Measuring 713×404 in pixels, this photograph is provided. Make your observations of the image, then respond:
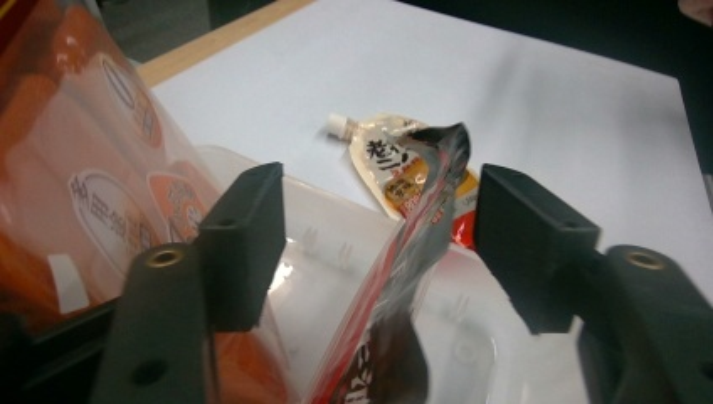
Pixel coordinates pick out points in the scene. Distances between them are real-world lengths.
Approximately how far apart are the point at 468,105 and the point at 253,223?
0.356 meters

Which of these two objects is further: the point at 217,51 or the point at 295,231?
the point at 217,51

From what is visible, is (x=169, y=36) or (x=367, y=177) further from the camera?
(x=169, y=36)

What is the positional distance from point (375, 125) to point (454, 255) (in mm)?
173

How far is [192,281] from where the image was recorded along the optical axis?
0.065m

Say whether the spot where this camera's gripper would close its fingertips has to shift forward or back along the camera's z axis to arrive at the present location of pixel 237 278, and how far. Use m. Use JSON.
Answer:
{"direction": "back", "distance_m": 0.030}

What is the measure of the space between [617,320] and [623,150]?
0.380 meters

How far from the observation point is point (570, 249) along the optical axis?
0.076 meters

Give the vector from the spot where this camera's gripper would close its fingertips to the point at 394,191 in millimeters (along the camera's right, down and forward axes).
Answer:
(24, -4, 170)

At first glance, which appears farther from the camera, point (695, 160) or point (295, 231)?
point (695, 160)

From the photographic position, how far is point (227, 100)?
1.154ft

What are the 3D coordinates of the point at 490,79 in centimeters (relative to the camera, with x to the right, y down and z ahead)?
(15.9, -14.5, 43.3)

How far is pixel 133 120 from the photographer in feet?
0.427

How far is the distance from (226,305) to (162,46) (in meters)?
2.020

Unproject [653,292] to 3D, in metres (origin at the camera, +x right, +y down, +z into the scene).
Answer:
(0.051, 0.015, 0.062)

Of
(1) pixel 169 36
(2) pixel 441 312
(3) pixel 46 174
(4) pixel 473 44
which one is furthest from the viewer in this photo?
(1) pixel 169 36

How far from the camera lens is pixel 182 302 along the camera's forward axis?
0.198 ft

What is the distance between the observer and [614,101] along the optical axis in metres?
0.431

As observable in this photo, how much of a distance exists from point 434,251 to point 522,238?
0.070ft

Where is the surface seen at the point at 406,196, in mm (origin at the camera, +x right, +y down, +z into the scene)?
(37, -4, 271)

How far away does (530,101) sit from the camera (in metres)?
0.408

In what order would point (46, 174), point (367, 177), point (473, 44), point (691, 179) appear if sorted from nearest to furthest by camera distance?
point (46, 174) → point (367, 177) → point (691, 179) → point (473, 44)

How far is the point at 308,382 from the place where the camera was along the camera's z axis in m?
0.188

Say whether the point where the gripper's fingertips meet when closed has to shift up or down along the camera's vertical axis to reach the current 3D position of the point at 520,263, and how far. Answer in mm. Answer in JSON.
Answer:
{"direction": "down", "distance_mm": 20}

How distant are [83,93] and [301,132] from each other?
0.230 metres

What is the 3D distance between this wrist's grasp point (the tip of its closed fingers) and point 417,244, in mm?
24

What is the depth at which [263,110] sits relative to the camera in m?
0.346
